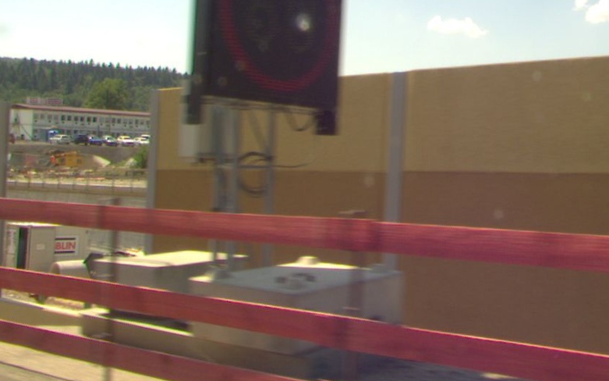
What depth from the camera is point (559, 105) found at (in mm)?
8209

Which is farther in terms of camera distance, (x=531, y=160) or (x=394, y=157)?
(x=394, y=157)

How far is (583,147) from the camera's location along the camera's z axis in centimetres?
802

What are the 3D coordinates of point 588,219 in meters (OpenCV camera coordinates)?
(3.07, 0.33, 7.96)

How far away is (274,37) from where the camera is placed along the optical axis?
5.82 meters

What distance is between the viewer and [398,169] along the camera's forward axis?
9852mm

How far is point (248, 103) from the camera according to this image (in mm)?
6059

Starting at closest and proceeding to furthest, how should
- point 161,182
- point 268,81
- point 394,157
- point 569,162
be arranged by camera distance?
point 268,81, point 569,162, point 394,157, point 161,182

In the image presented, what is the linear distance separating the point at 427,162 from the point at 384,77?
1.27 meters

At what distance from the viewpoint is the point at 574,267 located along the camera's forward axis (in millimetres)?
8127

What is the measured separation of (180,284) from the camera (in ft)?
21.2

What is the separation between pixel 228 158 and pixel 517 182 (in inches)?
143

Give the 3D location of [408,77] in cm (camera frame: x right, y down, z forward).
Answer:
(131, -139, 972)

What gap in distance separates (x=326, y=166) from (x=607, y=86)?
13.7 feet

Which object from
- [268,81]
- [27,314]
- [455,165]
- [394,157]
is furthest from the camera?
[27,314]

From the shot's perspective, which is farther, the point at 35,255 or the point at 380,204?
the point at 35,255

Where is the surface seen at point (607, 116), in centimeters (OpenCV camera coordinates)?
(324, -76, 780)

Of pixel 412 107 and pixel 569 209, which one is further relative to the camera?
pixel 412 107

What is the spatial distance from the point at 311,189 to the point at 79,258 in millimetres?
34786

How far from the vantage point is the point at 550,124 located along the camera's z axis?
8.30m

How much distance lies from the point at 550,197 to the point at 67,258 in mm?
37925

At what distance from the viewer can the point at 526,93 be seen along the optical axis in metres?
8.48

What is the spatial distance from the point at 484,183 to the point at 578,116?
142cm
